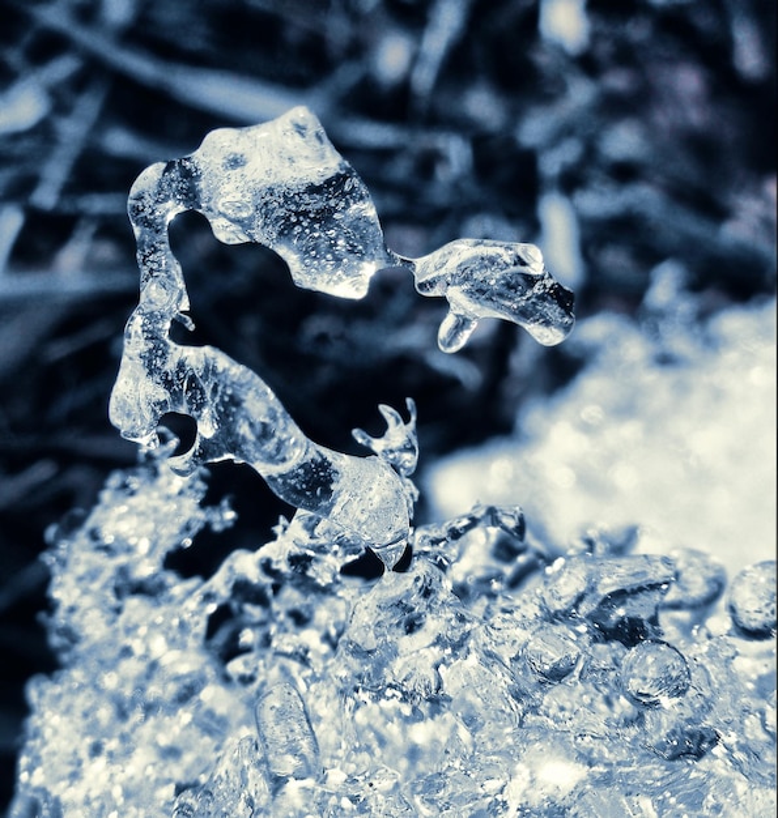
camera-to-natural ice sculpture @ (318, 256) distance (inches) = 5.9
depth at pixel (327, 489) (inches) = 6.0
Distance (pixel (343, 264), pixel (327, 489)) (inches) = 1.0
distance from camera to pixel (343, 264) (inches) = 5.9
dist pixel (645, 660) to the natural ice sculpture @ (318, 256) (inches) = 2.5
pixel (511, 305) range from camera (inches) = 6.0
